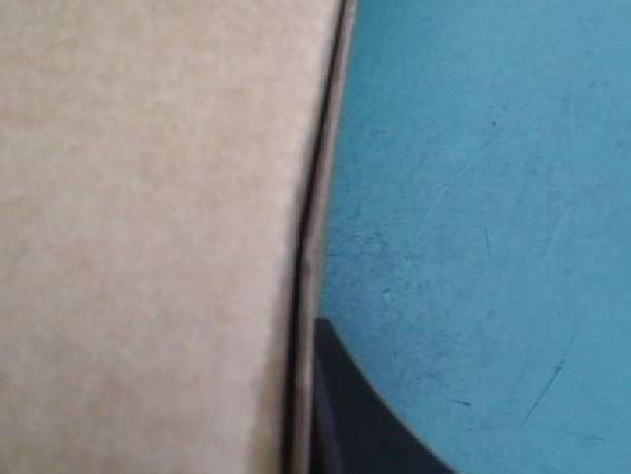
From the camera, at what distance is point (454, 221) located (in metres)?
0.28

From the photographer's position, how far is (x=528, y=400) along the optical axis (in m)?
0.25

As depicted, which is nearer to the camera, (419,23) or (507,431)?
(507,431)

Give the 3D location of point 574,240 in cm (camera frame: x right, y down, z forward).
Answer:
(10.5, 0.1, 27.4)

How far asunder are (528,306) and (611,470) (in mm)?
62

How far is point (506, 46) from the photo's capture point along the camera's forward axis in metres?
0.31

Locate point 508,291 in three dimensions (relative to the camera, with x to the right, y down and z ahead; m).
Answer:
(0.077, 0.021, 0.269)

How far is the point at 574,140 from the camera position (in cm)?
29.0

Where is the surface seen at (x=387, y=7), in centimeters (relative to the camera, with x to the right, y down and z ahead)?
(3.6, -11.4, 32.1)

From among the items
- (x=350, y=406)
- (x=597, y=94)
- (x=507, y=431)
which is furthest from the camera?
(x=597, y=94)

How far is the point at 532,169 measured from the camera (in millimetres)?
286

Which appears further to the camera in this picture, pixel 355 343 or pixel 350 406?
pixel 355 343

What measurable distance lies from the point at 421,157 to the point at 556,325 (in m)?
0.09

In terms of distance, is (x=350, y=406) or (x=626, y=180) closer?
(x=350, y=406)

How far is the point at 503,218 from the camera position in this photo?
0.28 metres

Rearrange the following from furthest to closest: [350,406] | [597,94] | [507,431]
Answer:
[597,94]
[507,431]
[350,406]

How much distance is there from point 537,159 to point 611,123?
0.119ft

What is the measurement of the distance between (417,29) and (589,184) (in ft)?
0.35

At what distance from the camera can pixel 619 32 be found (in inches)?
12.10

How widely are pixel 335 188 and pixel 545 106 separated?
101 millimetres

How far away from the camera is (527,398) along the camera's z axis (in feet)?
0.83

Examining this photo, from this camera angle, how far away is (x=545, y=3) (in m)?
0.32

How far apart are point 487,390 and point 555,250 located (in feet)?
0.21
